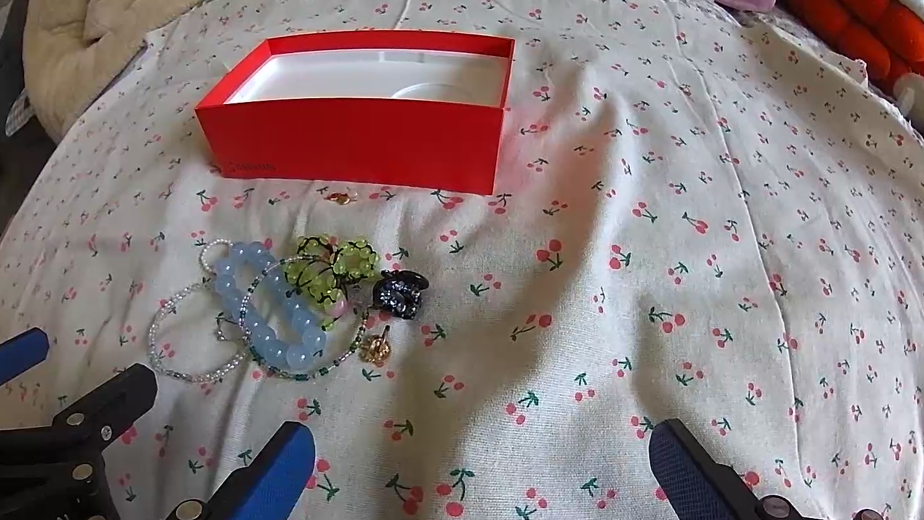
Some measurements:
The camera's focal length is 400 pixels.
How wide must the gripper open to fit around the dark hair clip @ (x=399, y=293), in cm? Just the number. 2.2
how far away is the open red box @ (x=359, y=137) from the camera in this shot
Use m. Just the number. 0.184
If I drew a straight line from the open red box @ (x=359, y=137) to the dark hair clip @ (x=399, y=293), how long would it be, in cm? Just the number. 8.5
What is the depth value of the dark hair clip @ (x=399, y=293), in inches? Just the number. 6.9
